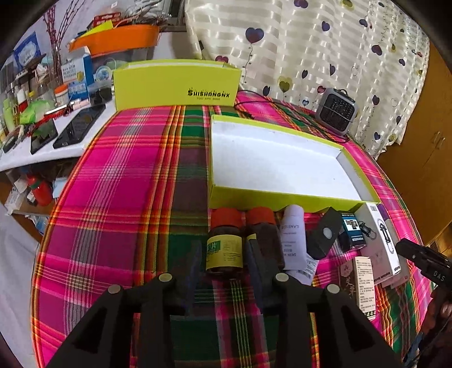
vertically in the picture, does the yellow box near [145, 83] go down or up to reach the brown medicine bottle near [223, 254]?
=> Down
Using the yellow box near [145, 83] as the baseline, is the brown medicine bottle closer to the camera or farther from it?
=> Closer
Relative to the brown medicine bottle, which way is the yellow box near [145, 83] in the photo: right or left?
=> Left
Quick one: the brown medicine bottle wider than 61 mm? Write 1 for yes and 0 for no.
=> 0
